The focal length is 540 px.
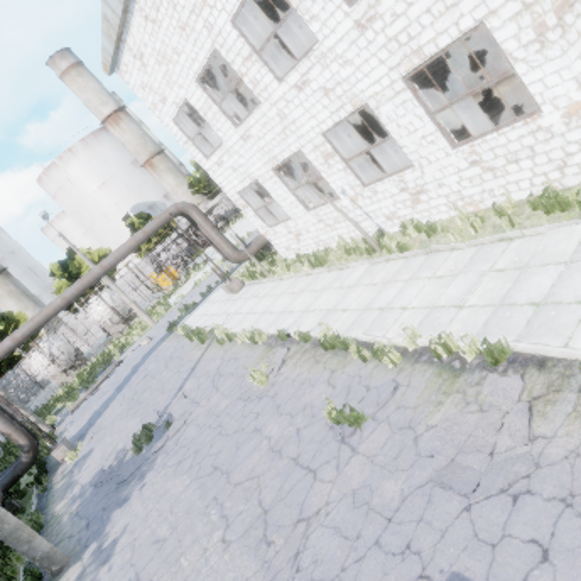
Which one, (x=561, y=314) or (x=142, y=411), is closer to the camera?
(x=561, y=314)

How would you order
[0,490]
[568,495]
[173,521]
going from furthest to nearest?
1. [0,490]
2. [173,521]
3. [568,495]

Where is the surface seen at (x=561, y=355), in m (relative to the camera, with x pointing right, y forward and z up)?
(3.72, 6.96, -0.90)

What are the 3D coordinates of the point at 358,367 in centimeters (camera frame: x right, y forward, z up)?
(151, 1152, -160)

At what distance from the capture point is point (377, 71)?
1238 cm

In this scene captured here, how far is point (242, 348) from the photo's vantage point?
19424mm

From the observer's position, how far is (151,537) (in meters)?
12.7

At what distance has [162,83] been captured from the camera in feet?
70.7

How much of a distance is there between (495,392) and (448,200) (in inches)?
303

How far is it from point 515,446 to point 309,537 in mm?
3511

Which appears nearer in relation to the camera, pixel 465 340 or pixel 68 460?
pixel 465 340

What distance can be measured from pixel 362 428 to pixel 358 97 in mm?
8438

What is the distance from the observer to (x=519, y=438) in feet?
21.4

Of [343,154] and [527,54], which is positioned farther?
[343,154]

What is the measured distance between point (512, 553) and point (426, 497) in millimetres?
1662

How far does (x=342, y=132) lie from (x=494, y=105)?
9.67 meters

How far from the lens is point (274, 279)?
24265mm

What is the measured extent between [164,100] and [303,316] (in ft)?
37.7

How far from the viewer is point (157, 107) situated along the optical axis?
2368 centimetres

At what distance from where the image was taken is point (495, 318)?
29.5 ft

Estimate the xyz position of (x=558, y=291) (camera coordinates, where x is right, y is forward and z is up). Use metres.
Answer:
(4.35, 8.19, -0.02)

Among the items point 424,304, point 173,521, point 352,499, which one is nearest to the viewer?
point 352,499

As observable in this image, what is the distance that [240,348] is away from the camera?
64.2ft
